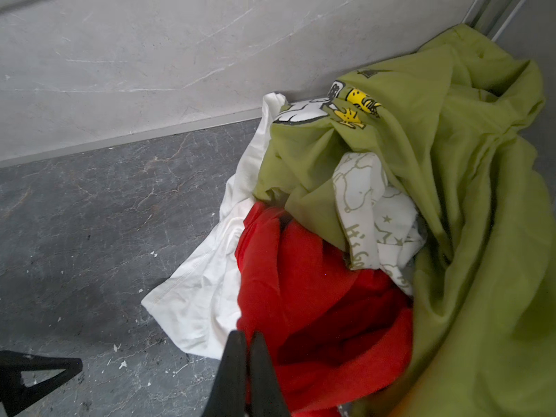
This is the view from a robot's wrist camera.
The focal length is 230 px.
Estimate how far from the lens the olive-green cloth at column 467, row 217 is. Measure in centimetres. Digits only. 22.1
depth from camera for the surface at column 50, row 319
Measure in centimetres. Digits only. 31.6
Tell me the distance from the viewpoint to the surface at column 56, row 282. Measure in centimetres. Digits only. 33.6
